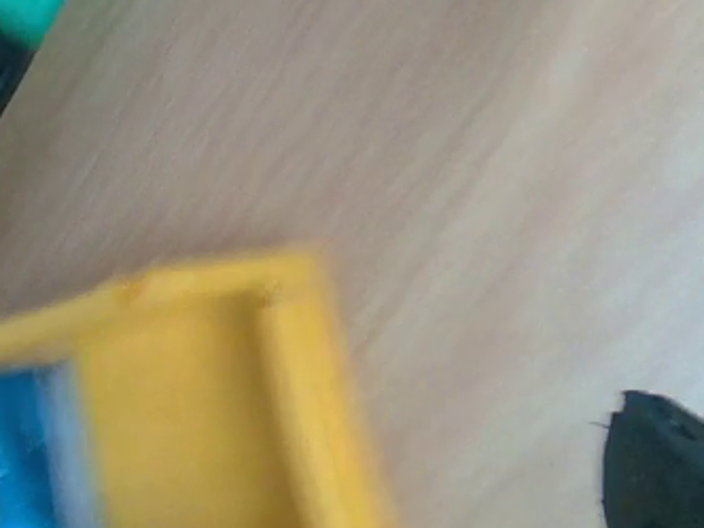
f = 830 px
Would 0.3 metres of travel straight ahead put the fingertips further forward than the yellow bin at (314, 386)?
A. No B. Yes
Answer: B. Yes
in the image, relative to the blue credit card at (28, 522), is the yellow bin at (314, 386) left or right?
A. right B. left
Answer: A. right
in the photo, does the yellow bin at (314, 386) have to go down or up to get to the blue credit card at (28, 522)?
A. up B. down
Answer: B. down
